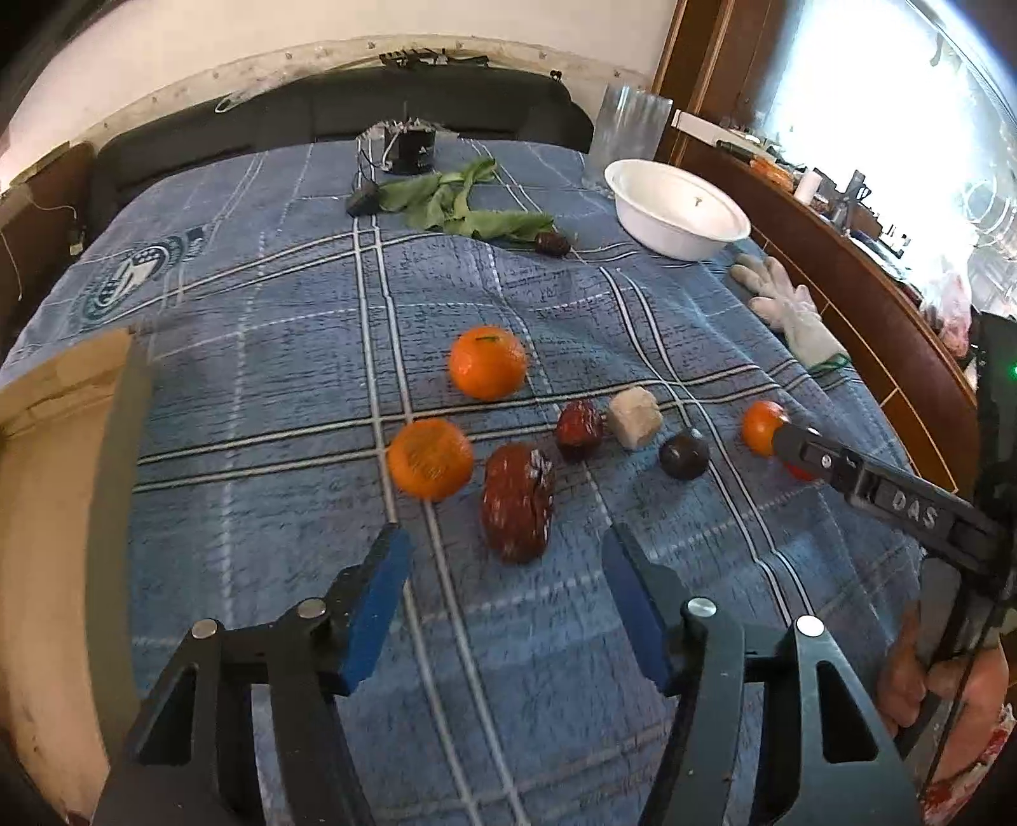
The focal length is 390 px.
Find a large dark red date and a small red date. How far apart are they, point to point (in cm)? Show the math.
Large dark red date: pixel (518, 502), depth ≈ 13.3 cm
Small red date: pixel (579, 429), depth ≈ 16.6 cm
Difference across the image ≈ 3.7 cm
Depth difference = 16.6 - 13.3 = 3.3 cm
Distance = √(difference across the image² + depth difference²) = √(3.7² + 3.3²) = 5.0 cm
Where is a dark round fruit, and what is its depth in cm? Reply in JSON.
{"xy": [684, 453], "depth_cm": 16.7}
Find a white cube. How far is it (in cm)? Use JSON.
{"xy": [634, 418], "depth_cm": 16.6}
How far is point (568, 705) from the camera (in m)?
0.111
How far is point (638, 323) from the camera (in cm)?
23.0
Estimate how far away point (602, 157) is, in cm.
38.0
